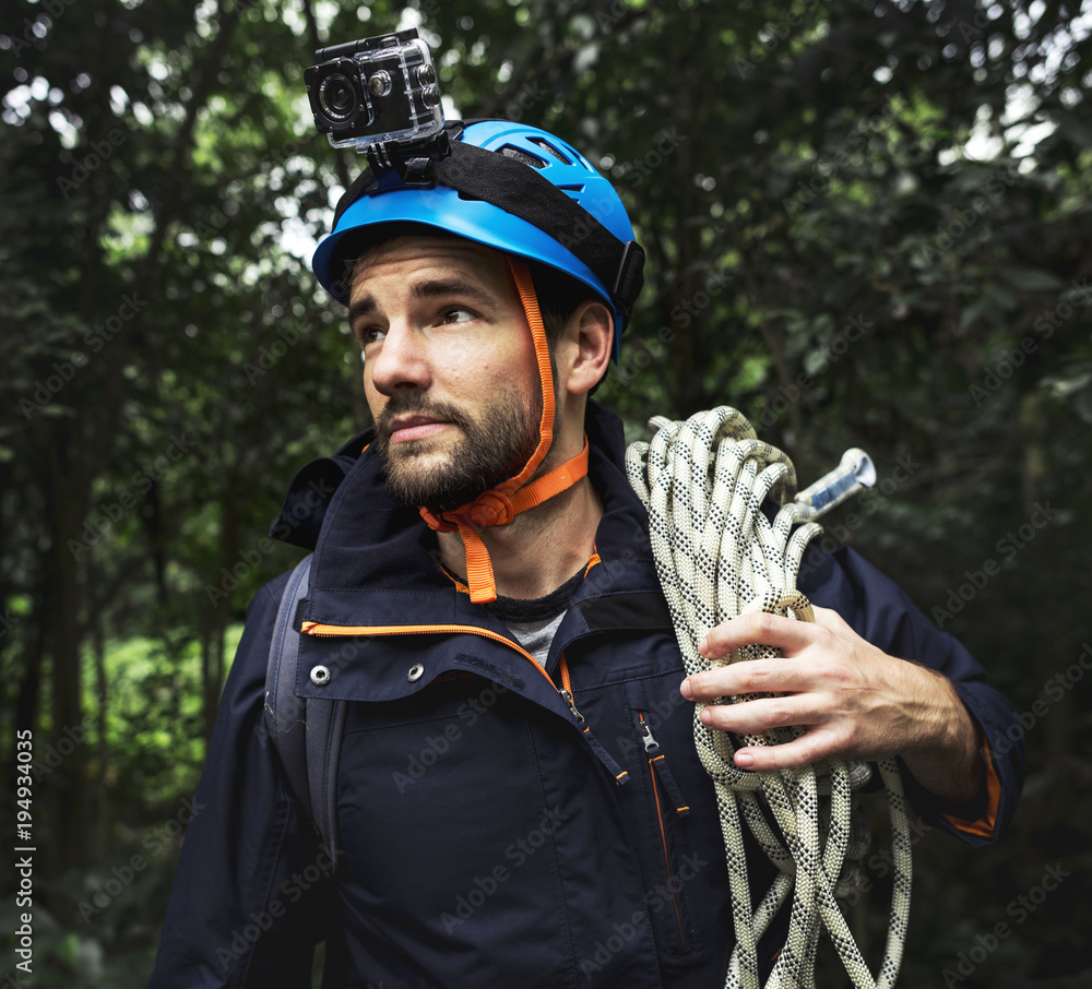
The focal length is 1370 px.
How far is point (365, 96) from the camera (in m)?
0.836
